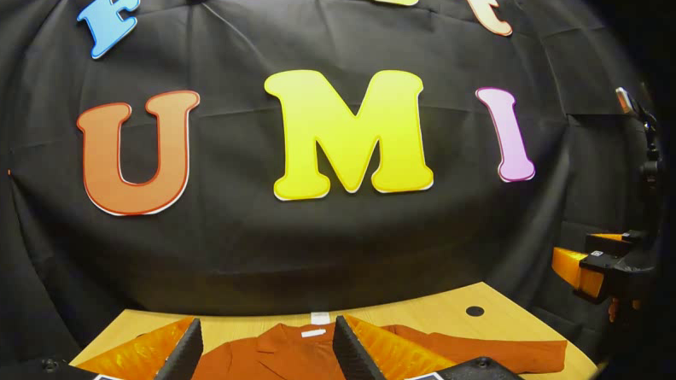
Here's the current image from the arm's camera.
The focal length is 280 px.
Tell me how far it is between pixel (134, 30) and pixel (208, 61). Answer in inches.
10.4
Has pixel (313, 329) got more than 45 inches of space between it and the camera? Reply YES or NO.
NO.
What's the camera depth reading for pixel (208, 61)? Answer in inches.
19.8
